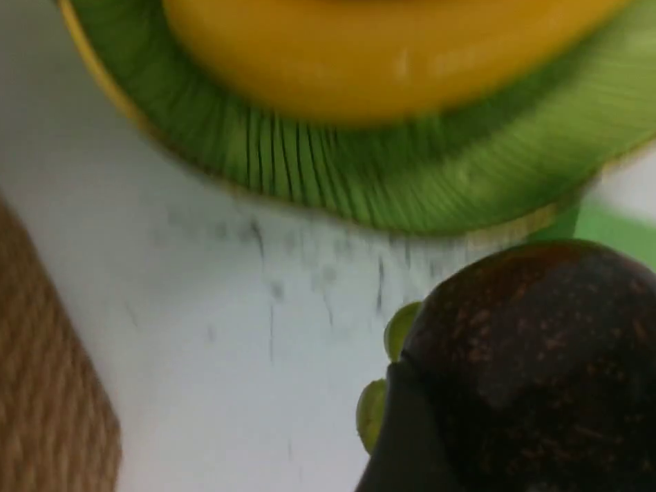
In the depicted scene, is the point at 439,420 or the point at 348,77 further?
the point at 348,77

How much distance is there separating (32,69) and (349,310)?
5.57 inches

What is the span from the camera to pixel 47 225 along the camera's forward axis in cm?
21.9

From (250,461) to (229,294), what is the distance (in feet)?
0.198

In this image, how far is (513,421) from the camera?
0.098m

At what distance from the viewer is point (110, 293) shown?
0.221 m

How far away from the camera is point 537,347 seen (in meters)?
0.101

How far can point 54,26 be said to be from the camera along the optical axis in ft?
0.730

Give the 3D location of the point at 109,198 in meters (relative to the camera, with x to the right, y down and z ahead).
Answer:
(-0.078, -0.017, 0.223)

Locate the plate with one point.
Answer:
[436,183]

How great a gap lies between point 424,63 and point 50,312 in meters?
0.146

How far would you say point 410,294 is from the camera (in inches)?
9.35

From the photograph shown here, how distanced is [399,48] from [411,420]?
0.444 feet

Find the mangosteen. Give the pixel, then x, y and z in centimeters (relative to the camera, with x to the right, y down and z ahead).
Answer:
(554,356), at (3.6, 1.8, 10.0)

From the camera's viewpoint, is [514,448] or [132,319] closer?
[514,448]

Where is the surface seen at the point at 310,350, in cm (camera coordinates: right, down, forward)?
(-0.7, 3.9, 23.0)

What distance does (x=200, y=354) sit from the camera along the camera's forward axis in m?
0.224

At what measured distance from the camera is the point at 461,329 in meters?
0.108
